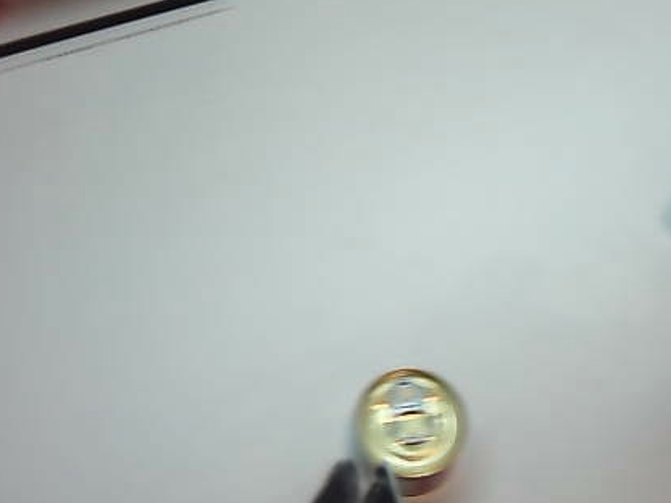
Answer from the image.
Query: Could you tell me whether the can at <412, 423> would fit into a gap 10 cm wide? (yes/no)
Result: yes
